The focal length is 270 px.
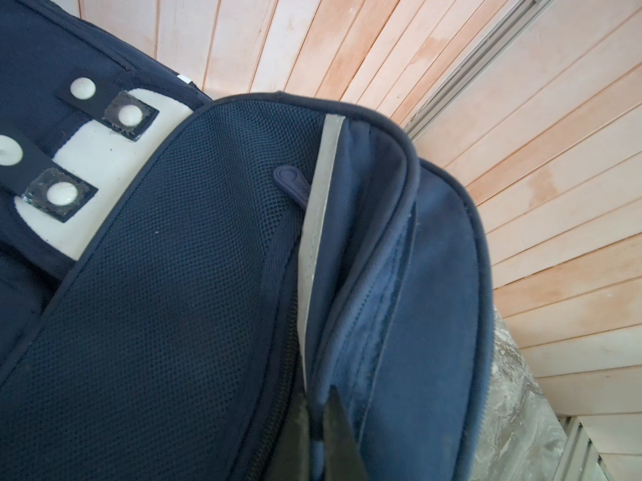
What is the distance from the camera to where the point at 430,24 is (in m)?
0.524

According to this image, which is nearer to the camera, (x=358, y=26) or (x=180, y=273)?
(x=180, y=273)

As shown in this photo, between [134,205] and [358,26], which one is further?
[358,26]

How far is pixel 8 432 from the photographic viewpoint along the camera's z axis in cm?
10.1

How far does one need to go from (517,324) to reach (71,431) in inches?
31.41

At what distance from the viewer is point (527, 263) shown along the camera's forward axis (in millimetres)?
624

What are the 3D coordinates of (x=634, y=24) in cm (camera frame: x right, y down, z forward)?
(53.0, -34.2, 47.8)

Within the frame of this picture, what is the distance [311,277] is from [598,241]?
2.281 ft

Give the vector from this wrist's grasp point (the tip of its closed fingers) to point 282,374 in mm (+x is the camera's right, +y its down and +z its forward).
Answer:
(-12, -4, 11)

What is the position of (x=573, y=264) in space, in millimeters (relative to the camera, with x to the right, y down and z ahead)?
(521, 47, 567)

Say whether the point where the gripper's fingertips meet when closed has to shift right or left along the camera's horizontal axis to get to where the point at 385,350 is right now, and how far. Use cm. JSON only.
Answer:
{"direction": "right", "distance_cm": 2.6}

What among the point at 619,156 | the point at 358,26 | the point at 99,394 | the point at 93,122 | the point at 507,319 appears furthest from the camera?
the point at 507,319

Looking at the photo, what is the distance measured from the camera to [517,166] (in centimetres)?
61.9

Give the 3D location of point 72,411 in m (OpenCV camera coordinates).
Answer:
(-0.102, 0.066, 0.107)

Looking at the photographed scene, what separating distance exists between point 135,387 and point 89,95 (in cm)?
16.4

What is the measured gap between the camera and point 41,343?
11.4 centimetres

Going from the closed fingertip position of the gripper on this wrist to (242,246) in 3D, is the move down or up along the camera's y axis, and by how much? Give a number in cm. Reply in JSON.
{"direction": "up", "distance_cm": 5.0}

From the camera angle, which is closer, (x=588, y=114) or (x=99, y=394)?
(x=99, y=394)

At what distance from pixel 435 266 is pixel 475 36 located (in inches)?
27.84

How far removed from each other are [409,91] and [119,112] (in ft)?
2.129

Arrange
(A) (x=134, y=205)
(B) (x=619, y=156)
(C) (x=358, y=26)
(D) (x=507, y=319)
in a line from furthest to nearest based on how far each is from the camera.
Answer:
(D) (x=507, y=319)
(B) (x=619, y=156)
(C) (x=358, y=26)
(A) (x=134, y=205)

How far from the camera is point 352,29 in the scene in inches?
18.39

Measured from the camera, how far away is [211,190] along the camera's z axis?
140mm

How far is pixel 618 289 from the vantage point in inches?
20.56

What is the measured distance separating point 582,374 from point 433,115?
0.646 meters

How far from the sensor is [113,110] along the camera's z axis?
0.536ft

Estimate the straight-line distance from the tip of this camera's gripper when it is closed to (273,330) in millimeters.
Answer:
32
